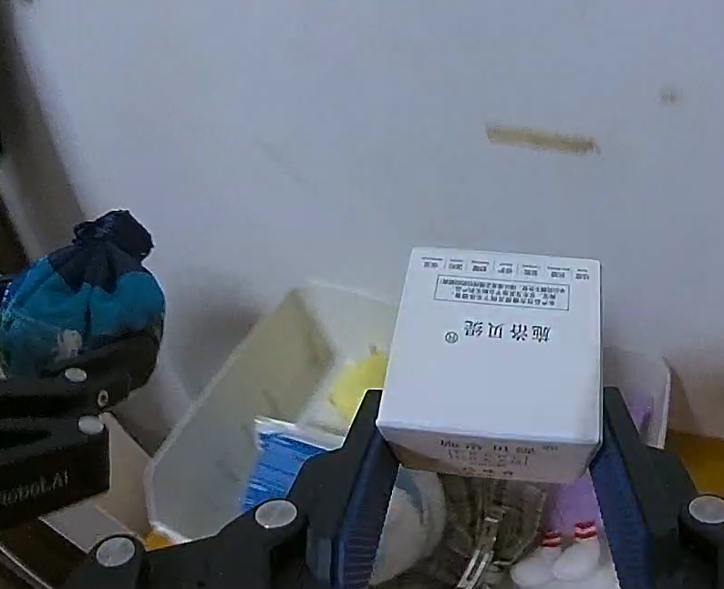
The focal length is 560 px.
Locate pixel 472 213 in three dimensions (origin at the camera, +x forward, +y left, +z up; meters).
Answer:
(0.369, -0.073, 0.054)

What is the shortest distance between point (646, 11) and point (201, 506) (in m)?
0.439

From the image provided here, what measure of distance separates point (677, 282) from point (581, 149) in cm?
11.1

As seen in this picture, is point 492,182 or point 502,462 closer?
point 502,462

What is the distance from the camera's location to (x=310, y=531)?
82 mm

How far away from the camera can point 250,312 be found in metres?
0.567

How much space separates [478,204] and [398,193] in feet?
0.192

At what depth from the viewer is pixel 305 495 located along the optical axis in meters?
0.091

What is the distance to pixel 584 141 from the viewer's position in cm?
29.9

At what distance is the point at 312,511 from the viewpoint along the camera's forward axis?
0.283 feet

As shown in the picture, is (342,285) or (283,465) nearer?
(283,465)

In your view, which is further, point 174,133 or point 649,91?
point 174,133

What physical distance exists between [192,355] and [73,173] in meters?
0.264

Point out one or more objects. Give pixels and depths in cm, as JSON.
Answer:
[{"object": "white printed box", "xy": [496, 352], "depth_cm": 10.3}, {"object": "bin", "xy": [196, 446], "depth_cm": 40.5}]

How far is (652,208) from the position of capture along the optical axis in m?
0.303

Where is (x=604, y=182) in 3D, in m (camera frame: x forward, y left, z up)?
(0.308, -0.142, 0.066)

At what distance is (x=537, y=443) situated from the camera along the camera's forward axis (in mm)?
95

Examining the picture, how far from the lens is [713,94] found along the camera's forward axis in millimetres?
244
